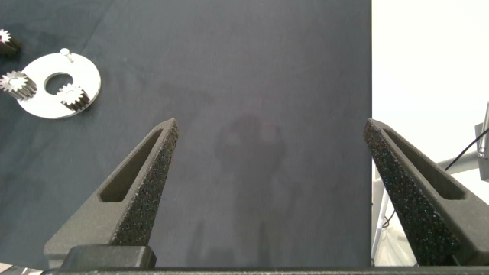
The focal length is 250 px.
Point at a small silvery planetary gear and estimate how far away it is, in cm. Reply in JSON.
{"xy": [17, 85], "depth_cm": 41.8}
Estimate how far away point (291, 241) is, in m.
0.423
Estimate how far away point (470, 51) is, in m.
0.753
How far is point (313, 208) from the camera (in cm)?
44.7
